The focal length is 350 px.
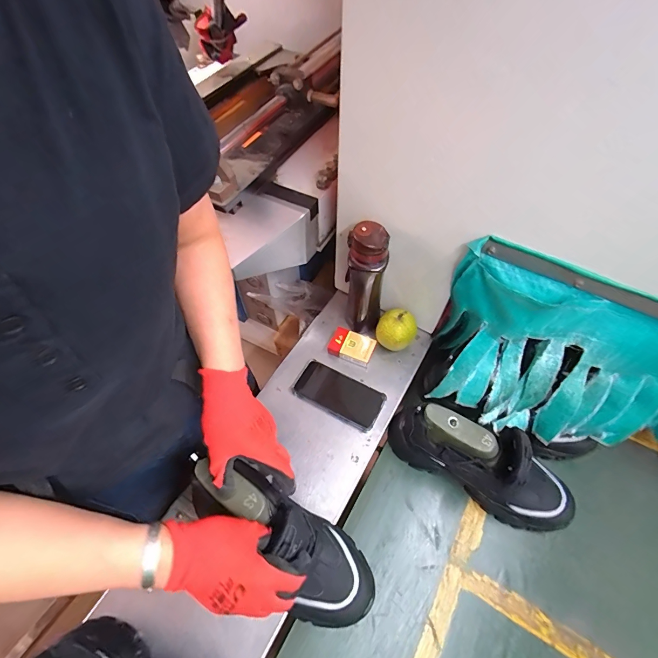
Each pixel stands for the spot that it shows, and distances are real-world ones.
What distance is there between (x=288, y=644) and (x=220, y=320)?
1.538ft

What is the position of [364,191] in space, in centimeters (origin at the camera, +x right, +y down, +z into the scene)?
(5.6, -21.4, 54.9)

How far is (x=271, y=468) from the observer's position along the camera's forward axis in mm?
425

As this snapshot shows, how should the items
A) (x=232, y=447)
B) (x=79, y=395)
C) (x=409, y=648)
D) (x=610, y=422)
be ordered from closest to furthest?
(x=79, y=395) → (x=232, y=447) → (x=409, y=648) → (x=610, y=422)

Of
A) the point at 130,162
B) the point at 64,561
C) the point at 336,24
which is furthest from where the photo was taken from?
the point at 336,24

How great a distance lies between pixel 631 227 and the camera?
0.389 meters

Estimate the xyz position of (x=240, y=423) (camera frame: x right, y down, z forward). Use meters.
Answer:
(-0.104, 0.111, 0.413)

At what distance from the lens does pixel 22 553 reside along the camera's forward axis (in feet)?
0.926

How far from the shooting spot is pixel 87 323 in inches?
9.05

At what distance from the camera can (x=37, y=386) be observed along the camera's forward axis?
21.6cm

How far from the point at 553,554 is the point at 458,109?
68.0 cm

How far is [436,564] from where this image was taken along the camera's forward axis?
566 millimetres

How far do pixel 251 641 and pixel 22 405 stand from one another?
48.0 centimetres

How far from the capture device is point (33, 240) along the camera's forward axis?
187 mm

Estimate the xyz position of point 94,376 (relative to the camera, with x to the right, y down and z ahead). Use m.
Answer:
(-0.168, 0.034, 0.252)

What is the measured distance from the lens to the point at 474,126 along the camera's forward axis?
1.086 ft

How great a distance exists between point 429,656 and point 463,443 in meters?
0.305

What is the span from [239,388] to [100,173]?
26.8 centimetres

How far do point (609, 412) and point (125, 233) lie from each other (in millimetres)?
705

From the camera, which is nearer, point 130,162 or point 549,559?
point 130,162

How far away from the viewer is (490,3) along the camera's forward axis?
227 millimetres

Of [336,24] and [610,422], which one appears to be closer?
[610,422]

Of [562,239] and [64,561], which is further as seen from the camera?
[562,239]
